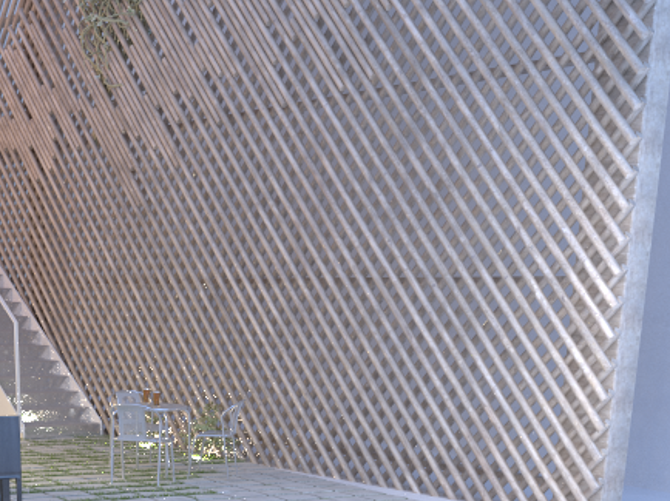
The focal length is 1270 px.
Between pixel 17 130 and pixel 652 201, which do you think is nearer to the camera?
pixel 652 201

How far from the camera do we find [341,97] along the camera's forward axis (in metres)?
6.32

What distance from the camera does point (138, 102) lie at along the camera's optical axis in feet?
25.1

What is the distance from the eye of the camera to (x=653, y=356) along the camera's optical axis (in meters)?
6.20

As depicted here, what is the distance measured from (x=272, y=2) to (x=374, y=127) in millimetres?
958

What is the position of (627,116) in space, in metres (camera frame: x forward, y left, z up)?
(5.17, -1.05, 0.43)

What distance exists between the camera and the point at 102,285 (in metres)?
7.91

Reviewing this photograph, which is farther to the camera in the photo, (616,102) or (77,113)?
(77,113)

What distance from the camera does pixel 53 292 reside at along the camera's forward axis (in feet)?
27.5

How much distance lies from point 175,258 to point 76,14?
5.50 ft

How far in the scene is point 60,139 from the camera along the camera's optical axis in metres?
8.31

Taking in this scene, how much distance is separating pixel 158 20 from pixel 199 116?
22.7 inches

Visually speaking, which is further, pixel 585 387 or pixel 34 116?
pixel 34 116

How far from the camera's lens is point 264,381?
6.70m

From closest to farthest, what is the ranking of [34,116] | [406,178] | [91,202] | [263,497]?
[263,497]
[406,178]
[91,202]
[34,116]

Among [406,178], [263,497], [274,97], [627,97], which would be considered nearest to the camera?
[627,97]

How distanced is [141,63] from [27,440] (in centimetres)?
211

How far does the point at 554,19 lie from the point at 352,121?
113 cm

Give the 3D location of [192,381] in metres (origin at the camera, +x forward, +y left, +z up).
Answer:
(7.17, 0.77, -0.68)

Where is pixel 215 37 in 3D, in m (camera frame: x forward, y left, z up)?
(7.09, 0.61, 0.98)

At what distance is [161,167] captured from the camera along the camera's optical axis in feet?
24.4

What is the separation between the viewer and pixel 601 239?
5149 mm

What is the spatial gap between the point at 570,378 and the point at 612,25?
1.21 meters
